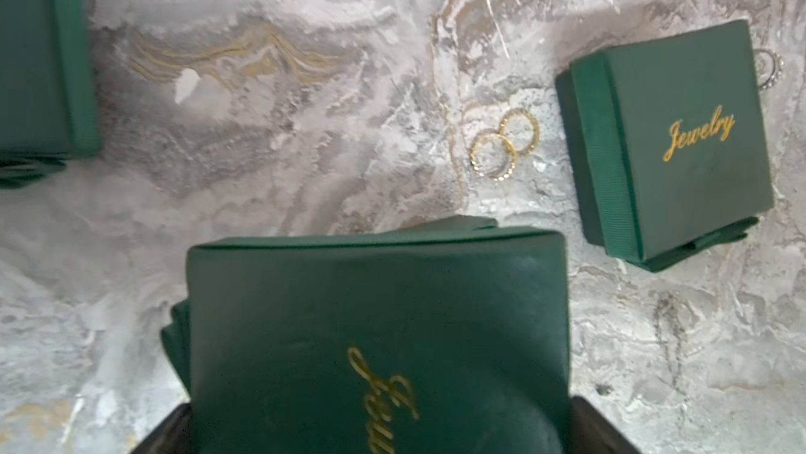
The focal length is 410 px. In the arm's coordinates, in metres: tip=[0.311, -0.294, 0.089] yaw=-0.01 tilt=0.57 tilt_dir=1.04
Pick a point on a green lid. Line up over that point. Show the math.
Green lid: at (380, 320)
Going straight down, the gripper lands at: (384, 418)
Offset right in the image ≈ -0.006 m
Offset up in the image ≈ 0.026 m
Image right, in the arm's axes = (cos(yaw), sin(yaw)) = (cos(-0.01), sin(-0.01)) = (1.000, -0.010)
Image up, in the arm's axes = (-sin(yaw), cos(yaw)) = (0.010, 1.000)
Move = offset right · image right + offset up · image up = -0.006 · (1.000, -0.010) + 0.026 · (0.010, 1.000) = (-0.006, 0.026) m
Goal = tip + move = (0.311, -0.294) + (-0.006, 0.026) = (0.305, -0.268) m
Length of the move = √((-0.006)² + 0.026²) = 0.027 m
Lined up already (within 0.02 m)? 0.027 ≥ 0.02, so no
